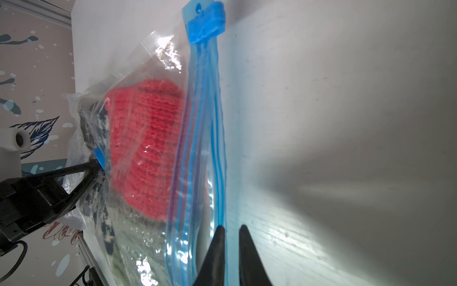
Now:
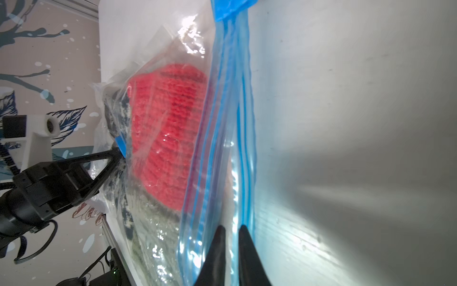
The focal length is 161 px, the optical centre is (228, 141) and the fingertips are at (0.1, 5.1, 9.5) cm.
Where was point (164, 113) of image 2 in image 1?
[143, 126]
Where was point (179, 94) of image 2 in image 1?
[157, 108]
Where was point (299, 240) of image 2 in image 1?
[270, 236]
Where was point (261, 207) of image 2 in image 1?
[238, 210]
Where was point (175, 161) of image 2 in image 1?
[155, 172]
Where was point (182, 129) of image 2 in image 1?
[160, 141]
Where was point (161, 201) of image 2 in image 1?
[142, 212]
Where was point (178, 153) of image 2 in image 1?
[158, 164]
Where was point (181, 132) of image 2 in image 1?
[160, 144]
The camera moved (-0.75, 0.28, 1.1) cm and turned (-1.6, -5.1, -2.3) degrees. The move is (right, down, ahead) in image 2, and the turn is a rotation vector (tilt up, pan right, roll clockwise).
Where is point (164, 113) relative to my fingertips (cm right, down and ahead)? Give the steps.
Same point in image 1: (143, 126)
Lens distortion: small
With the camera's turn undone = (143, 126) rotated by (1.6, 5.1, 2.3) degrees = (161, 119)
Shift in y = 119 − 113 = 6 px, too small to triangulate
Depth ≈ 13.7 cm
Right of the camera ≈ -5.5 cm
Down from the camera ≈ -2.2 cm
From the fingertips = (right, down, depth) − fingertips = (-5.5, -2.2, 13.7) − (0.1, 5.1, 9.5) = (-5.6, -7.3, 4.2) cm
If I closed now, would that point be between the fingertips? no
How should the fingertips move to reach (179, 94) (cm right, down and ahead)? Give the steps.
Same point in image 1: (157, 108)
Lens distortion: small
With the camera's turn undone = (157, 108) rotated by (1.6, 5.1, 2.3) degrees = (175, 102)
Shift in y = 102 − 94 = 8 px, too small to triangulate
Depth ≈ 12.7 cm
Right of the camera ≈ -3.9 cm
Down from the camera ≈ -3.5 cm
From the fingertips = (right, down, depth) − fingertips = (-3.9, -3.5, 12.7) − (0.1, 5.1, 9.5) = (-4.0, -8.6, 3.2) cm
If I closed now, would that point be between the fingertips? no
